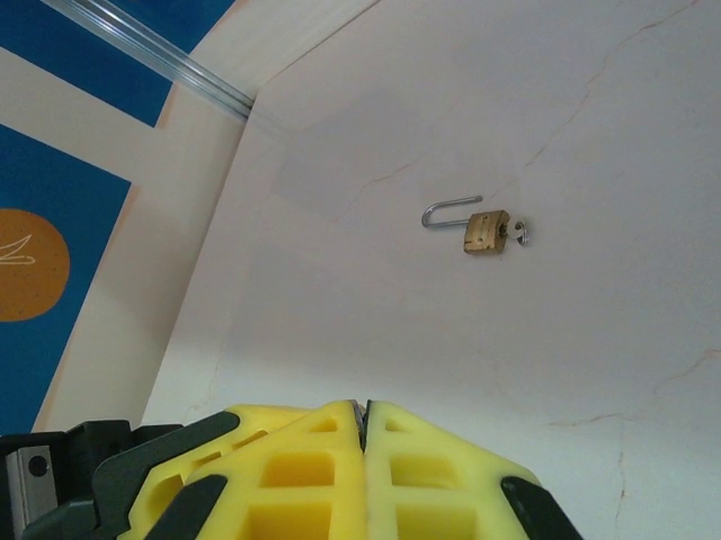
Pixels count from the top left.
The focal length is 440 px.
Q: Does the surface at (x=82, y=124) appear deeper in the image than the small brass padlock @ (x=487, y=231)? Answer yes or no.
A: Yes.
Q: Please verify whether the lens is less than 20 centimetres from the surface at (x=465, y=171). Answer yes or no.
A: No.
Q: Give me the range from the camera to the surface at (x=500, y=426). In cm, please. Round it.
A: Roughly 26 centimetres.
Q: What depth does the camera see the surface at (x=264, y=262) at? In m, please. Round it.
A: Somewhere near 0.56 metres.
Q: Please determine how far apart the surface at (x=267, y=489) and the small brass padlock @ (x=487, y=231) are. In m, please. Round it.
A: 0.27 metres or so.
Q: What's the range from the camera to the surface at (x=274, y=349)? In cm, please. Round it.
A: It's roughly 47 centimetres from the lens.
